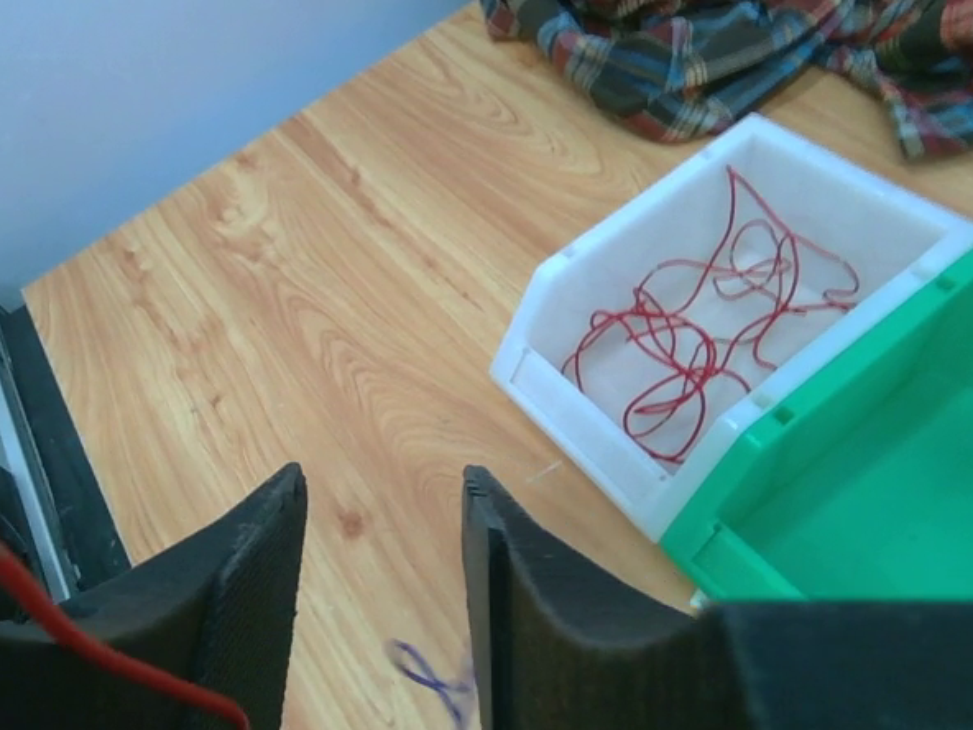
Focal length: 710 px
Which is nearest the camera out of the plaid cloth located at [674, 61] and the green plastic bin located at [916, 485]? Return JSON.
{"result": "green plastic bin"}
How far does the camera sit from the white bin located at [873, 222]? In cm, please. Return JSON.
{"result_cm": 32.0}
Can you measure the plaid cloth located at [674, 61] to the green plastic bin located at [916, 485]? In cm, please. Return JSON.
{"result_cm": 29.1}
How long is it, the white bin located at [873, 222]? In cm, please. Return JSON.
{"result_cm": 18.7}
